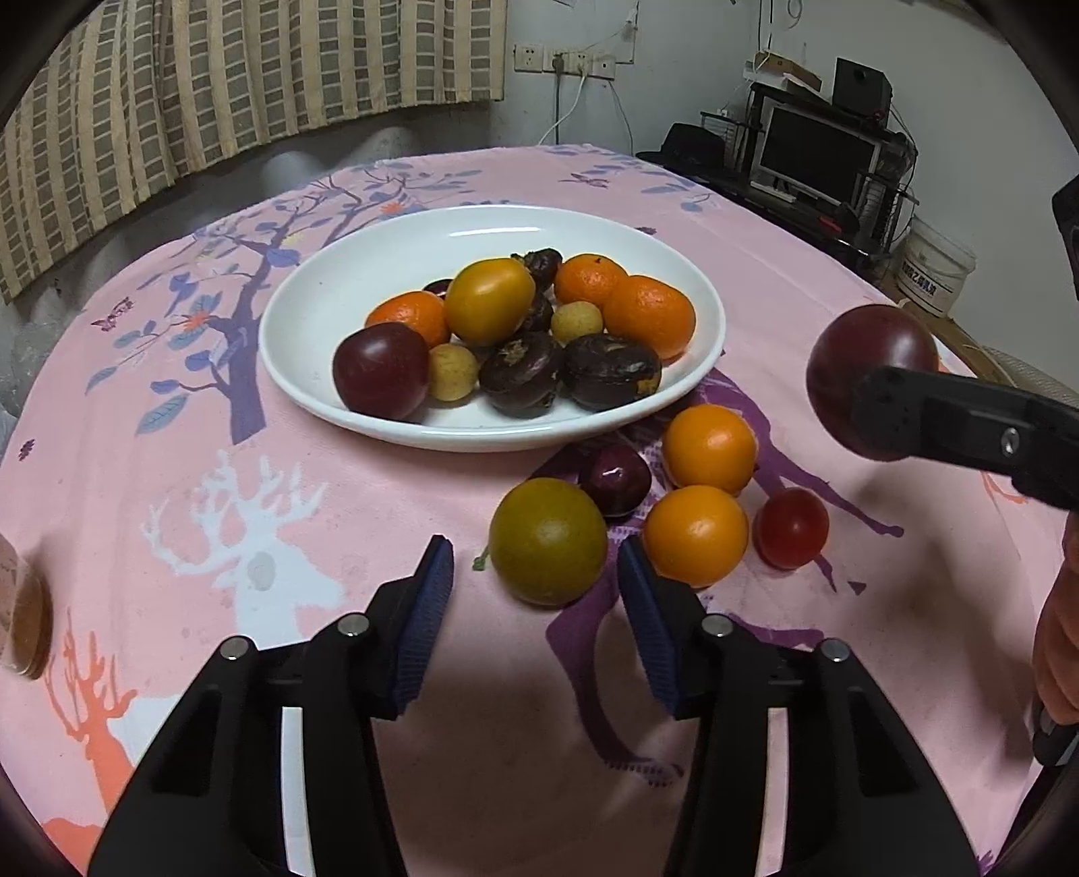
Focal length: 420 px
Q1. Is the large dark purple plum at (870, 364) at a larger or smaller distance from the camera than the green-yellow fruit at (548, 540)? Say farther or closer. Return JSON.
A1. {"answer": "closer"}

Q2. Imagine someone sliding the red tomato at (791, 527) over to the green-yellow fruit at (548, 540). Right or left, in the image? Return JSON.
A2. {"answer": "left"}

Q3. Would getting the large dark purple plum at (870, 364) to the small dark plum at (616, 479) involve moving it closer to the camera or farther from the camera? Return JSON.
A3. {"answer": "farther"}

